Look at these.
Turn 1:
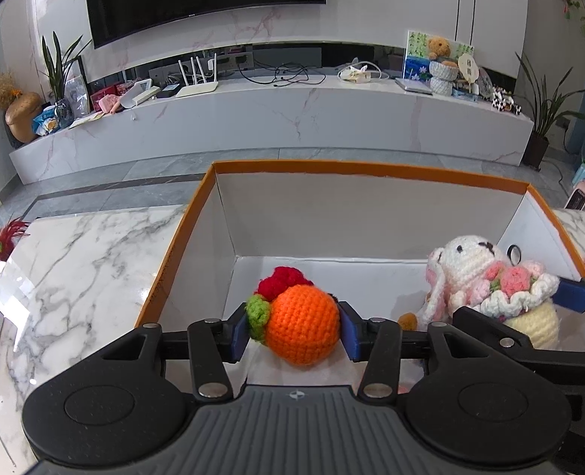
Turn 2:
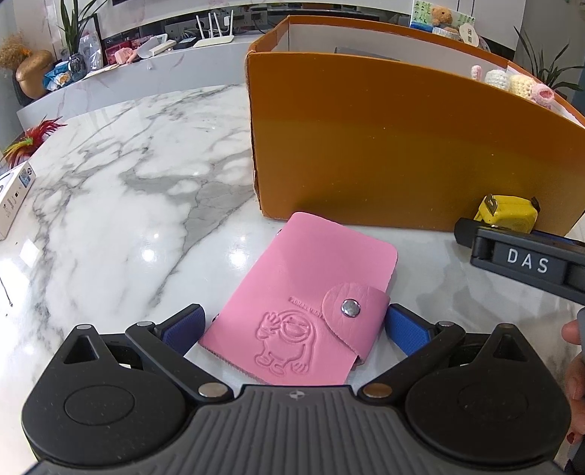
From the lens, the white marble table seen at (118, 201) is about 219 millimeters away.
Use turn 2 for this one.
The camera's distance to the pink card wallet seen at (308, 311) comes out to 130 millimeters.
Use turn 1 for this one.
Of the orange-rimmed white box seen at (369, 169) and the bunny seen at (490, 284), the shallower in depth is the bunny.
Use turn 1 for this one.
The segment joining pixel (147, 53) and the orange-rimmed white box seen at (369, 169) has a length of 1561 millimeters.
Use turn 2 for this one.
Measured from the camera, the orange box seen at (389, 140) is 139 millimeters away.
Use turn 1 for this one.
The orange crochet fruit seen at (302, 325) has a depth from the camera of 121 millimeters.
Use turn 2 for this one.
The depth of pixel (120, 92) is 1203 millimeters.
